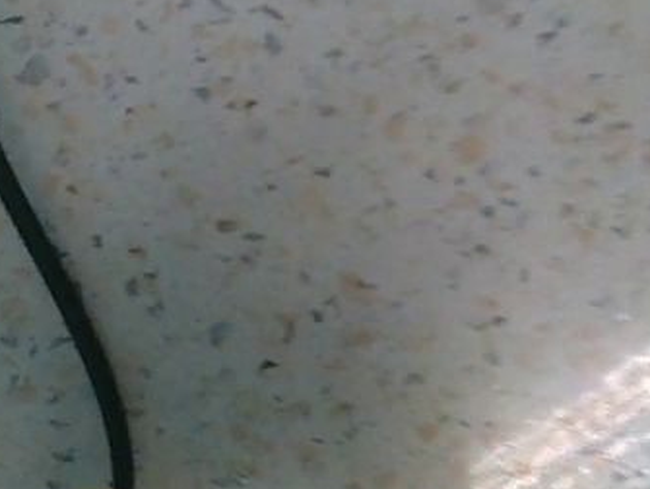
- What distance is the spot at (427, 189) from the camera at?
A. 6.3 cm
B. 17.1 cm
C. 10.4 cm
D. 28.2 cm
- C
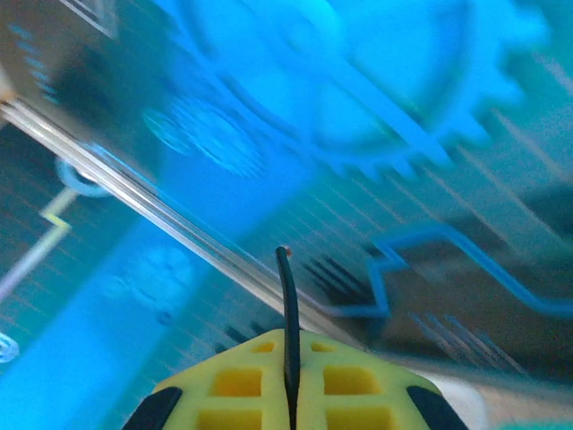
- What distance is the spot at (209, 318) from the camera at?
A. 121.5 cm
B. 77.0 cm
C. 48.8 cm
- B
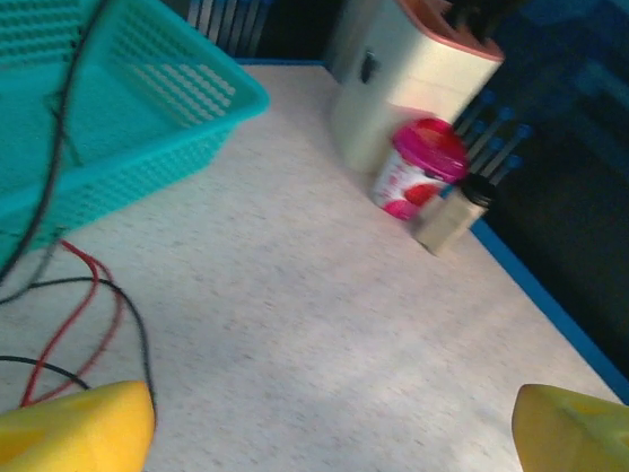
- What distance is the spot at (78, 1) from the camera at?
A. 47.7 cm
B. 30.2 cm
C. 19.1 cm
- A
